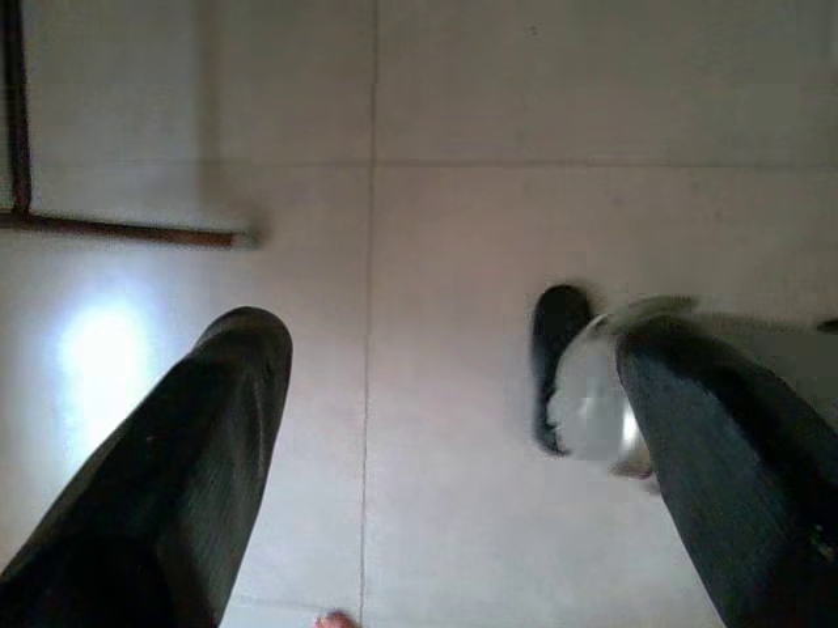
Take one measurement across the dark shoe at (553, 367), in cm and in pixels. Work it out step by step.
Actual size ≈ 19.1 cm
Endpoints: (539, 441), (569, 285)
Size in the image = √((569 − 539)² + (441 − 285)²) = 159 px
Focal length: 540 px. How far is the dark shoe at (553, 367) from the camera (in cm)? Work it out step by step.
Distance from the camera = focal length × actual size ÷ size in the image = 540 × 19.1 ÷ 159 = 64.9 cm
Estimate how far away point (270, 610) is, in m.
0.73
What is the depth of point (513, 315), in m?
0.64
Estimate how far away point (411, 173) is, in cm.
63.1
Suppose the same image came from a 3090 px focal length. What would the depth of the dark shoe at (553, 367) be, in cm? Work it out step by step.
Distance from the camera = focal length × actual size ÷ size in the image = 3090 × 19.1 ÷ 159 = 371.2 cm
